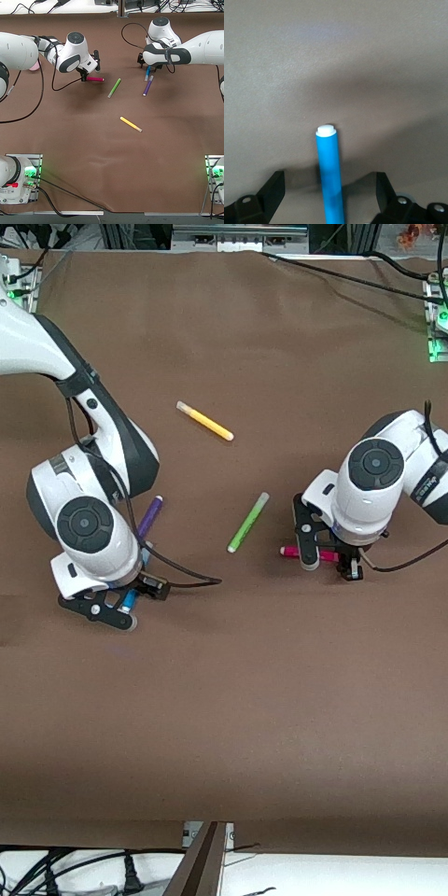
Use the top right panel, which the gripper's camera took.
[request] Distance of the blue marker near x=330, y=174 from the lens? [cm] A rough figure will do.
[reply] Approximately 14 cm.
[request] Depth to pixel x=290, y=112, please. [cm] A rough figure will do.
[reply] Approximately 14 cm.
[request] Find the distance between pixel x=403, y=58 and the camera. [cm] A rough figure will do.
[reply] Approximately 13 cm.
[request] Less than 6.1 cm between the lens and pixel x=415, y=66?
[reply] Nope.
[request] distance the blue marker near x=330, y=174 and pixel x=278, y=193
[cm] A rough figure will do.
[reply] Approximately 4 cm.
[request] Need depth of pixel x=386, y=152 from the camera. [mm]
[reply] Approximately 146 mm.
